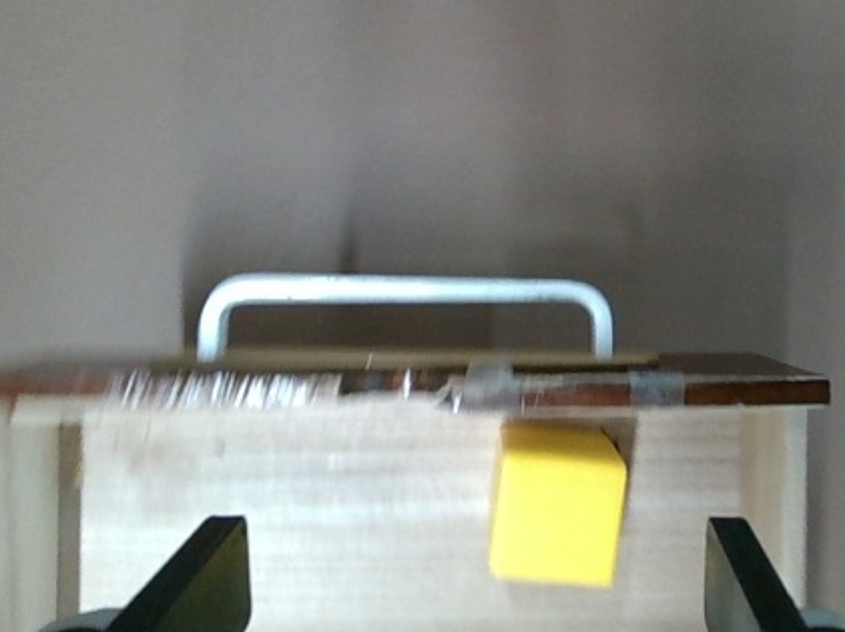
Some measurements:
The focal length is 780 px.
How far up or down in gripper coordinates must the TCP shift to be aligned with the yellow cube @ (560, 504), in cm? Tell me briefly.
Shift 5.5 cm down.
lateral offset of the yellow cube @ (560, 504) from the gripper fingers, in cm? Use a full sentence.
The horizontal offset in the image from the tool tip to the yellow cube @ (560, 504) is 2.3 cm to the right.
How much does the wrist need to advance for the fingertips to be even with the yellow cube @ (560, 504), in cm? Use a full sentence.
Moving straight along its axis, the tool tip reaches the level of the yellow cube @ (560, 504) after 14.3 cm.
